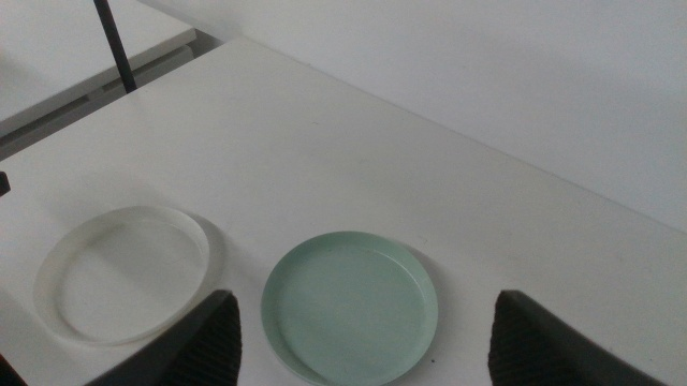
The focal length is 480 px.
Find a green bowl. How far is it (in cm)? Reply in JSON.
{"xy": [351, 311], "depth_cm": 50.6}
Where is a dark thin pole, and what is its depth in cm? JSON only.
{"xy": [115, 52], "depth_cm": 76.7}
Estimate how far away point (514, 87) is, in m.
0.633
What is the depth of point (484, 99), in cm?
67.2
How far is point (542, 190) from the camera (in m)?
0.628
